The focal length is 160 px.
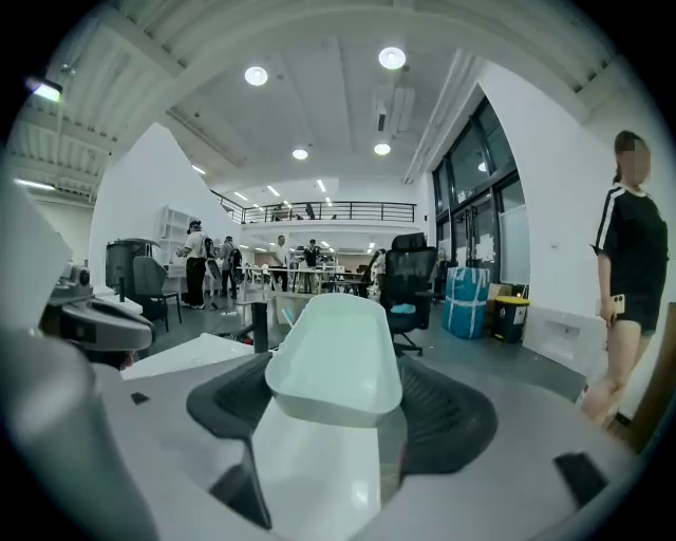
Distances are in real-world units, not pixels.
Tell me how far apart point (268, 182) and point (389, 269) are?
21.348 ft

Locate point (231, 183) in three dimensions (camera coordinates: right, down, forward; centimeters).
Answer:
(-467.4, -410.5, 562.7)

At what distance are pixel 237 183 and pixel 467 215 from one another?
825.6cm

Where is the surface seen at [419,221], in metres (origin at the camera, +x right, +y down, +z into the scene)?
(2.864, -1.958, 5.093)

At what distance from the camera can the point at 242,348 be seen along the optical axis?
0.44 meters

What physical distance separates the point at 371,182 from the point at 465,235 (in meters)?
4.06

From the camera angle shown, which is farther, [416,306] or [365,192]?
[365,192]

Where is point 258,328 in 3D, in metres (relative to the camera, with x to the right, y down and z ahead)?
(-0.211, 0.135, 0.383)

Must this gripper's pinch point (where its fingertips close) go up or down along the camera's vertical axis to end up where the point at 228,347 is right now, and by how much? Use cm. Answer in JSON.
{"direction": "down", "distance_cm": 17.6}

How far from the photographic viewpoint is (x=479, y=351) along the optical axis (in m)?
1.25

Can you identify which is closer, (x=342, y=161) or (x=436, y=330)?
(x=436, y=330)

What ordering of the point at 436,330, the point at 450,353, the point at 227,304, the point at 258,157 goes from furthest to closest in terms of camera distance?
the point at 258,157
the point at 227,304
the point at 436,330
the point at 450,353

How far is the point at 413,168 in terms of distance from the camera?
4608 millimetres

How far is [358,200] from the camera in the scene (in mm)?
5735

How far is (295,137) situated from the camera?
4.25 metres

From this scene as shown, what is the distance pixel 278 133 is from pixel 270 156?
121.4 cm

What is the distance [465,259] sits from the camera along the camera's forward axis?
10.145 feet

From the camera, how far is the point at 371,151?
15.637 ft

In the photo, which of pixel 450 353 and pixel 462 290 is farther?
pixel 462 290

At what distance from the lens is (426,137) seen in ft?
10.55

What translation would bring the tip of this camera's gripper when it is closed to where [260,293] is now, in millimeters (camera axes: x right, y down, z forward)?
(-1109, 181, 2029)

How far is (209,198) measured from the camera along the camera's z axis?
3.18 m

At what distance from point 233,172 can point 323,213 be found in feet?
14.48

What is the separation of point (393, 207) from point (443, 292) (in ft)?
11.73

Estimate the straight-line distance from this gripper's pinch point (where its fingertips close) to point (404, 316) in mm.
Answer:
1112

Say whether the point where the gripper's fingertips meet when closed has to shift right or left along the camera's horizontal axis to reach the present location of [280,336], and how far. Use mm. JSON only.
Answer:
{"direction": "left", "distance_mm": 667}

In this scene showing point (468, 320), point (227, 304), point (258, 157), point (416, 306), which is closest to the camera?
point (416, 306)
